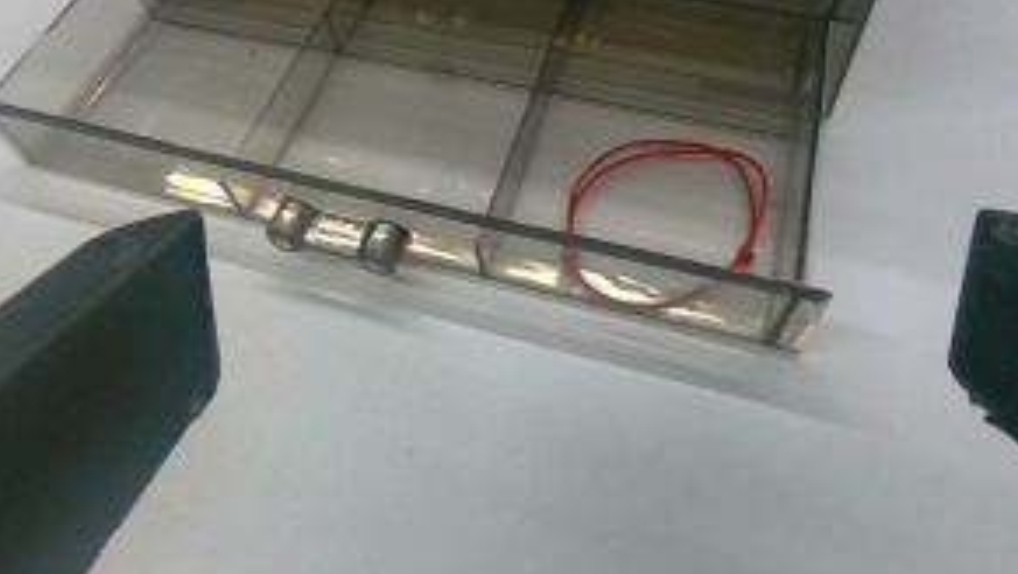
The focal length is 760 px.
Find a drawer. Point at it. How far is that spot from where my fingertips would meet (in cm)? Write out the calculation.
Where the fingertips would meet: pixel (569, 232), depth ≈ 11.2 cm
Drawer: pixel (246, 19), depth ≈ 26.3 cm
Forward = object depth − fingertip depth = 26.3 − 11.2 = 15.1 cm
Right of the fingertips ≈ -10.0 cm
Down from the fingertips ≈ -6.5 cm
Total distance = √(forward² + right² + down²) = √(15.1² + (-10.0)² + (-6.5)²) = 19.2 cm
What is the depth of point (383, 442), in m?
0.174
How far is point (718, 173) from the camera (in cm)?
21.4
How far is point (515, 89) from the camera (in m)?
0.238
